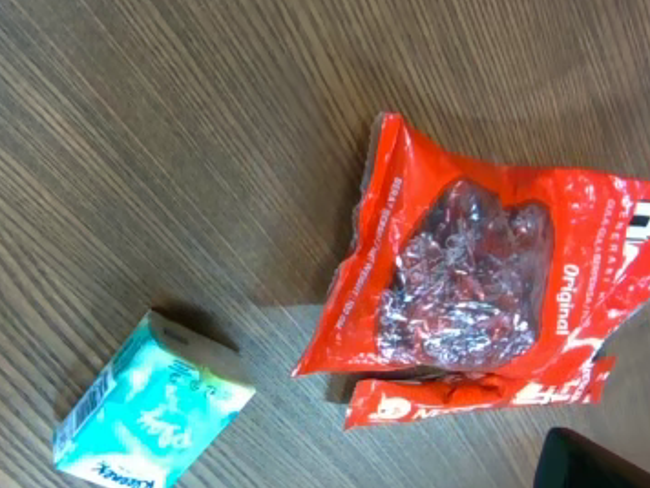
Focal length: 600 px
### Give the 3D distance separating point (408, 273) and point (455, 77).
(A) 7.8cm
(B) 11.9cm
A

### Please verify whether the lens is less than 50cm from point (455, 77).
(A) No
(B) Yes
B

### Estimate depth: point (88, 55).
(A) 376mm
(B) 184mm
B

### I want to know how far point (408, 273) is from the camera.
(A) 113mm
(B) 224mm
B

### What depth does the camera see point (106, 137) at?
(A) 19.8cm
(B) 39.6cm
A

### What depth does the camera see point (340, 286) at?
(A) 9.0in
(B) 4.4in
A

